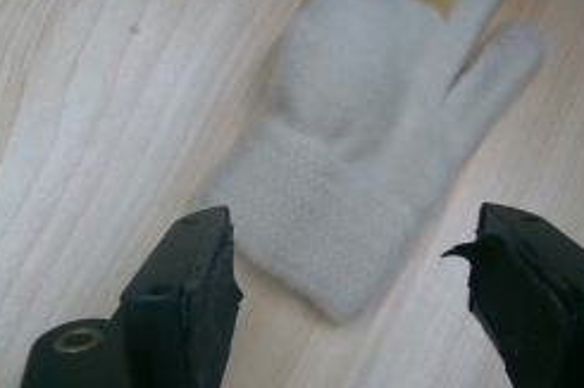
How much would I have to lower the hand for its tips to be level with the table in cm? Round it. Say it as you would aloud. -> nine centimetres
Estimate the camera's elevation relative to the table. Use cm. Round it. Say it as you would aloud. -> twenty centimetres
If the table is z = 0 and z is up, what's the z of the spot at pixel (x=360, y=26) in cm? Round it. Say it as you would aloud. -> three centimetres
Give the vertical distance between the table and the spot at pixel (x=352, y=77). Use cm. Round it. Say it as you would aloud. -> three centimetres
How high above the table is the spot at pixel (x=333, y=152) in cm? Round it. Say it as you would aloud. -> two centimetres
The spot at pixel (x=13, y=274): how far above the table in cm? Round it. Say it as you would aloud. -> zero centimetres
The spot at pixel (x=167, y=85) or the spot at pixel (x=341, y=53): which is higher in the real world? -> the spot at pixel (x=341, y=53)
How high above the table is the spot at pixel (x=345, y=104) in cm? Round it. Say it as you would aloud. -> three centimetres
